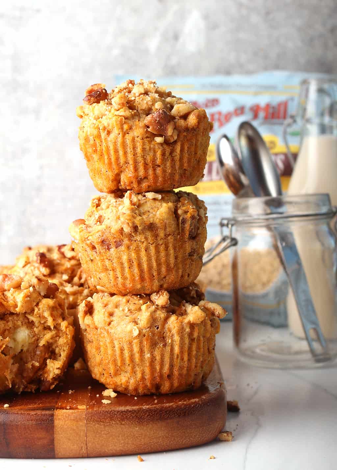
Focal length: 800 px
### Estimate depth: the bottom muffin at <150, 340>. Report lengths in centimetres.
41.2

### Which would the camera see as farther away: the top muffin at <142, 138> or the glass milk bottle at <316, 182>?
glass milk bottle

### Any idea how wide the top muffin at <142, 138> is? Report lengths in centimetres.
6.6

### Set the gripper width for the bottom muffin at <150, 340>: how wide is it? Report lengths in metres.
0.069

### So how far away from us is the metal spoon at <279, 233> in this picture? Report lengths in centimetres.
54.8

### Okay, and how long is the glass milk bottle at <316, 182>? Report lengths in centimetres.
19.9

